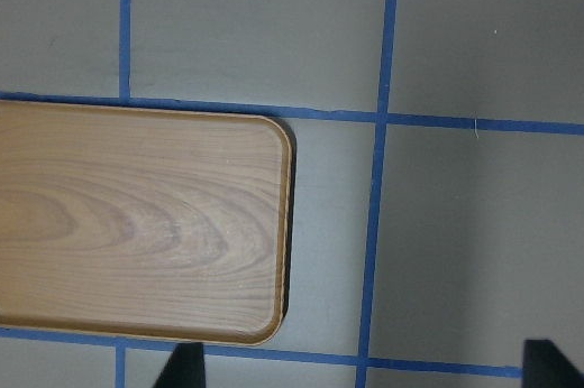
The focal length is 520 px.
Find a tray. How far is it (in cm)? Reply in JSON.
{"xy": [122, 221], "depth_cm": 50.6}
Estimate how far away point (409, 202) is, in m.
0.494
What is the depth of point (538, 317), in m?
0.502
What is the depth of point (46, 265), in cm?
51.4
